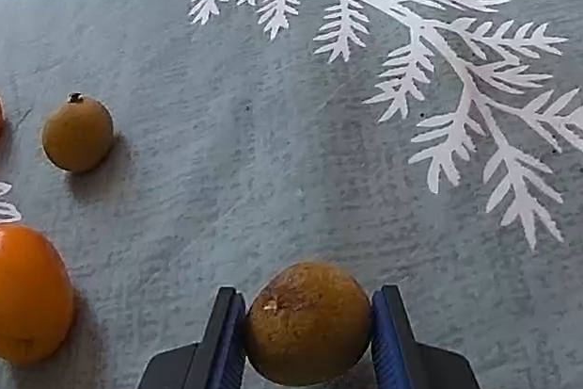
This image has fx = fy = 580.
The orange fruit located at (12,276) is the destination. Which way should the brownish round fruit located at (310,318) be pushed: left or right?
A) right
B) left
B
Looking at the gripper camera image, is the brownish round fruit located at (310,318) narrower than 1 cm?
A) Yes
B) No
B
